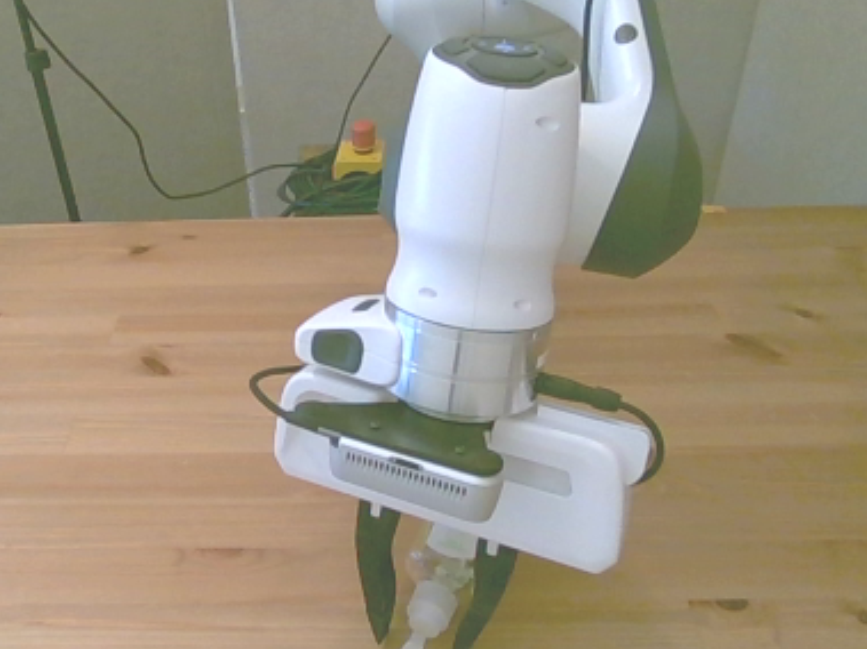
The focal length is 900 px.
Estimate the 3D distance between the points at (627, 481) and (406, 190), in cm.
18.3
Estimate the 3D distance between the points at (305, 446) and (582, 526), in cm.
15.9
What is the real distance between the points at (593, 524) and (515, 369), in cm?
9.0
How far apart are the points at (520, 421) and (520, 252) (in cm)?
9.2
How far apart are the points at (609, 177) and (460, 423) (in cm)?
15.7
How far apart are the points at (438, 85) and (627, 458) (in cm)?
20.7
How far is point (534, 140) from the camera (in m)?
0.40
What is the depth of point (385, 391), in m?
0.48
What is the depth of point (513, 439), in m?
0.46
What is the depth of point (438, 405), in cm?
44.4
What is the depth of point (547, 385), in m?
0.46
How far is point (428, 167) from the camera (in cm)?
42.0
